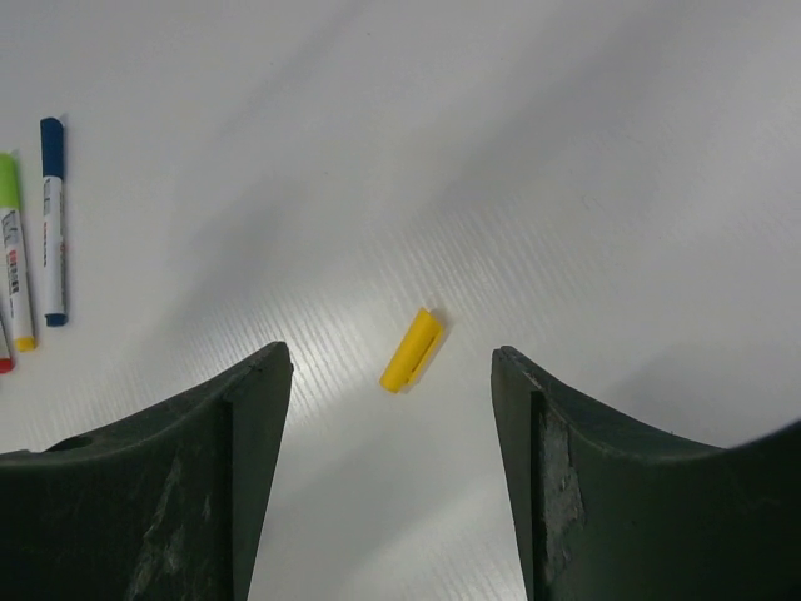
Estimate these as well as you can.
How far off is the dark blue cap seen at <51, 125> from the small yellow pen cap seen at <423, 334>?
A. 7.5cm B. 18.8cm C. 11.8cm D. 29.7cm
D
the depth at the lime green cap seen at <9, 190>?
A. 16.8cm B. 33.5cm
B
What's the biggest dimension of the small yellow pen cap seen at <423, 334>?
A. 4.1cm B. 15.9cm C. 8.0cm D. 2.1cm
A
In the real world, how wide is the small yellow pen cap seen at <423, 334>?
1.4cm.
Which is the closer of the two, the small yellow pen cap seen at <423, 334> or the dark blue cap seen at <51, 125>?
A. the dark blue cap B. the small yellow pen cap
B
